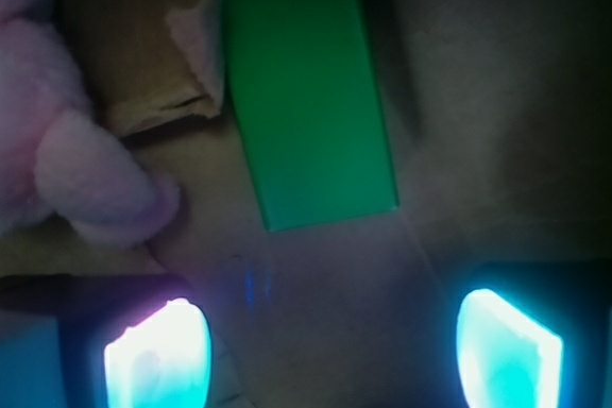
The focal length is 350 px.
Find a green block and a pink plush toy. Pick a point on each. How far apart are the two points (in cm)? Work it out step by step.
Green block: at (304, 72), depth: about 7.4 cm
Pink plush toy: at (52, 142), depth: about 5.4 cm
Offset in the image plane: about 4.3 cm
Depth offset = 7.4 - 5.4 = 2.0 cm
Distance = sqrt(offset in the image plane^2 + depth offset^2) = sqrt(4.3^2 + 2.0^2) = 4.7 cm
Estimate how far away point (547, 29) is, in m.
0.085
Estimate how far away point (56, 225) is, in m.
0.086
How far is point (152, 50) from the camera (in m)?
0.076
